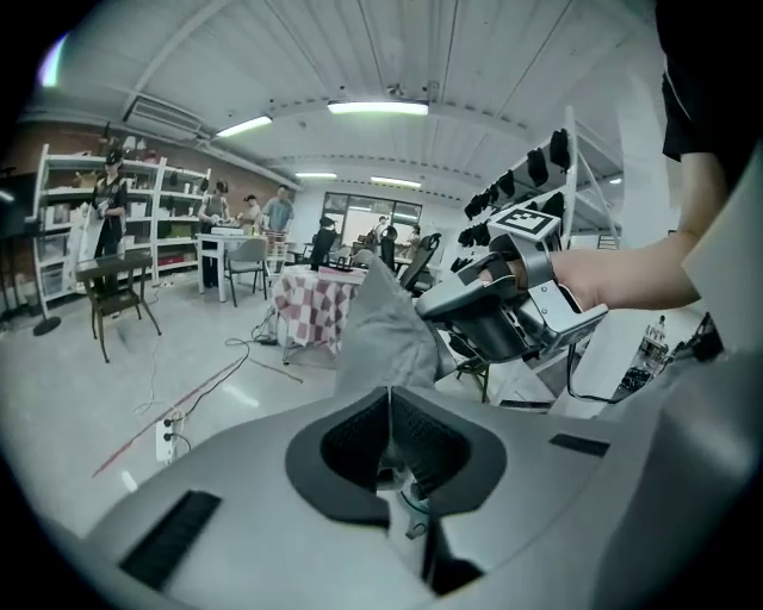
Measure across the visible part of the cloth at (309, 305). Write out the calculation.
Real size ≈ 34.6 cm
Edge pixels: (298, 343), (318, 279)
Size in pixels = √((318 - 298)² + (343 - 279)²) = 67 px
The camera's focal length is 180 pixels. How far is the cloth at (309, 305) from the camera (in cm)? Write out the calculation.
Depth = focal length × real size / size in pixels = 180 × 34.6 / 67 = 93.0 cm
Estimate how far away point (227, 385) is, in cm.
80.8
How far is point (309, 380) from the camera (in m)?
1.06
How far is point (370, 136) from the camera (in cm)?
256.0
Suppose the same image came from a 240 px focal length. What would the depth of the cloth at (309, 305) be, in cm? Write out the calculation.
Depth = focal length × real size / size in pixels = 240 × 34.6 / 67 = 123.9 cm
